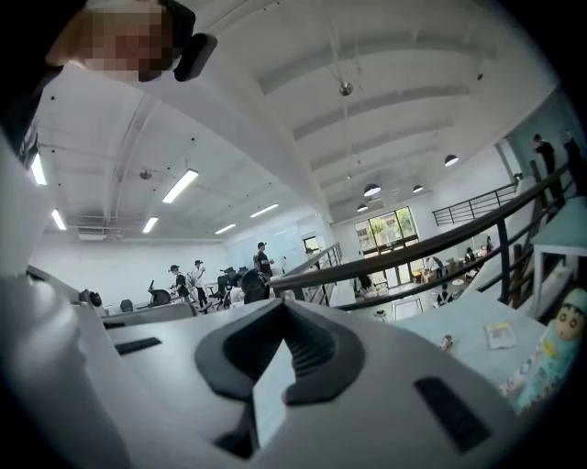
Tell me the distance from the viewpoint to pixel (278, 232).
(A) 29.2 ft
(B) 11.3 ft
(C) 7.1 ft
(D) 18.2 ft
D

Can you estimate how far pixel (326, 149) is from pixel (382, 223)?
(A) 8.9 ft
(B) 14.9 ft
B

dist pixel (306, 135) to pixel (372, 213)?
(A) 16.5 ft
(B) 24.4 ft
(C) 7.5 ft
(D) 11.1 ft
A

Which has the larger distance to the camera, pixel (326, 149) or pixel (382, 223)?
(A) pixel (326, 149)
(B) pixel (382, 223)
B

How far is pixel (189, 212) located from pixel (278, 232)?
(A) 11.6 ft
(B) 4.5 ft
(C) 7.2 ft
A

